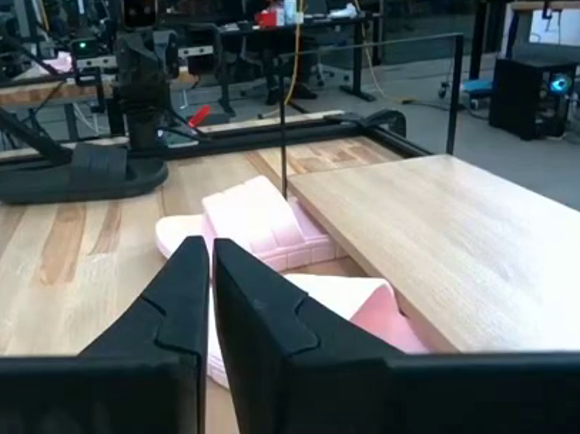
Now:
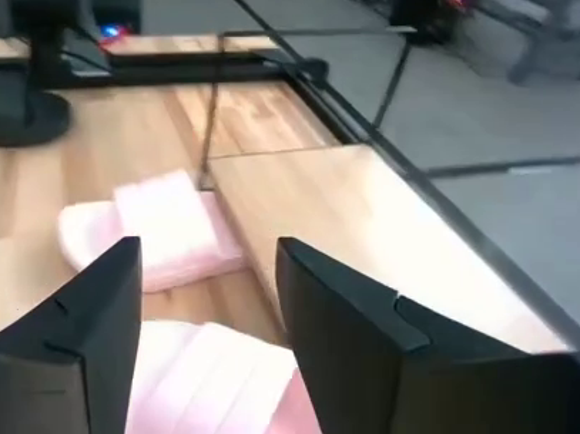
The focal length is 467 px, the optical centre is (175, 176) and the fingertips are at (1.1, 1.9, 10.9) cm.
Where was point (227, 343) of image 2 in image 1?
[307, 284]
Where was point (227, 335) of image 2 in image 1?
[306, 279]
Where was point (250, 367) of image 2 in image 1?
[328, 294]
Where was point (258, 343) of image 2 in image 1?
[337, 279]
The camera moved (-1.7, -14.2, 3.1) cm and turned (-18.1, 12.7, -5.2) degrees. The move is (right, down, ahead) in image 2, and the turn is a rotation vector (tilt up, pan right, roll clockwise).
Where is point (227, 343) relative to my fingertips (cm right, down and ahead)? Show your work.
Same point in image 1: (307, 284)
Lens distortion: small
With the camera's turn undone = (307, 284) rotated by (18.1, -12.7, 5.2) degrees = (195, 139)
Shift in y = 139 - 343 = -204 px
Pixels from centre = 139 - 176 = -37 px
Depth = (focal length * move down - pixels from centre * move ahead) / shift = (467 * (-14.2) - (-37) * 3.1) / (-204) = (-6631.4 - (-114.7)) / (-204) = -6516.7 / (-204) = 31.9 cm
Right of the camera = (x - centre x) * depth / focal length = (227 - 175) * 31.9 / 467 = 3.6 cm
Down from the camera = (y - centre y) * depth / focal length = (343 - 176) * 31.9 / 467 = 11.4 cm
Offset = (right, down, depth) - fingertips = (3.6, 11.4, 31.9) - (1.1, 1.9, 10.9) = (2.5, 9.5, 21.0) cm
Between the fingers? no
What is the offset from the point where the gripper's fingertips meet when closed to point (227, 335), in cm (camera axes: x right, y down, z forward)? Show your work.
Same point in image 1: (306, 279)
Lens distortion: small
With the camera's turn undone = (306, 279) rotated by (18.1, -12.7, 5.2) degrees = (194, 135)
Shift in y = 135 - 335 = -200 px
Pixels from centre = 135 - 176 = -41 px
Depth = (focal length * move down - pixels from centre * move ahead) / shift = (467 * (-14.2) - (-41) * 3.1) / (-200) = (-6631.4 - (-127.1)) / (-200) = -6504.3 / (-200) = 32.5 cm
Right of the camera = (x - centre x) * depth / focal length = (227 - 175) * 32.5 / 467 = 3.6 cm
Down from the camera = (y - centre y) * depth / focal length = (335 - 176) * 32.5 / 467 = 11.1 cm
Offset = (right, down, depth) - fingertips = (3.6, 11.1, 32.5) - (1.1, 1.9, 10.9) = (2.5, 9.2, 21.6) cm
Between the fingers? no
